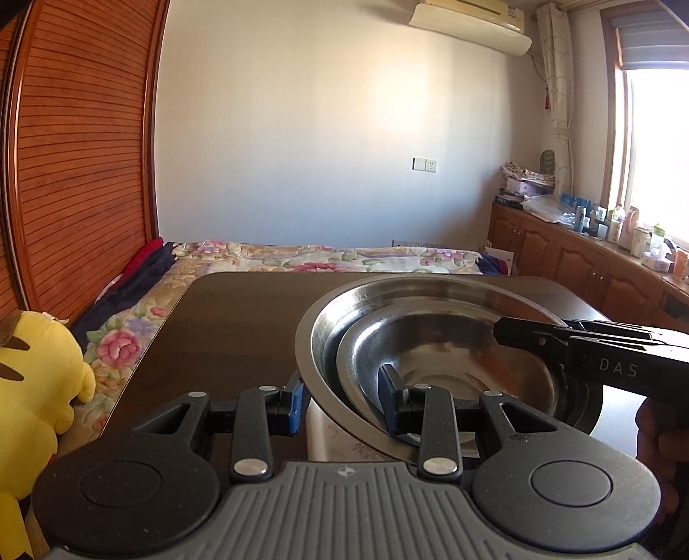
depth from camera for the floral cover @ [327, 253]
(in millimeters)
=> 1400 millimeters from the camera.
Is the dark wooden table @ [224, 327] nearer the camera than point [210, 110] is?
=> Yes.
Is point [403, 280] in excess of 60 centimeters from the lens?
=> No.
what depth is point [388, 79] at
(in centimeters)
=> I'd say 173.7 centimeters.
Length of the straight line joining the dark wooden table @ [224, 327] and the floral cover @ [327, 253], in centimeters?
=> Somewhere around 107.5 centimeters.
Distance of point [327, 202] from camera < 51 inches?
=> No.
